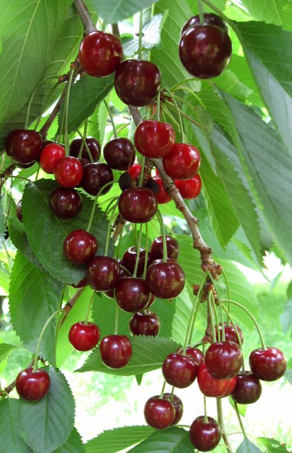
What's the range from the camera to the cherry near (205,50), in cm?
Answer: 34.9 centimetres.
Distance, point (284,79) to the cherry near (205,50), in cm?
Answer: 3.7 centimetres.
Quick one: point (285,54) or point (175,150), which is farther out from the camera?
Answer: Point (175,150).
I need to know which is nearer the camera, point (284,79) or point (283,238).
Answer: Point (283,238).
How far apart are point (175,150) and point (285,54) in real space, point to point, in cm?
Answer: 9.3 centimetres.
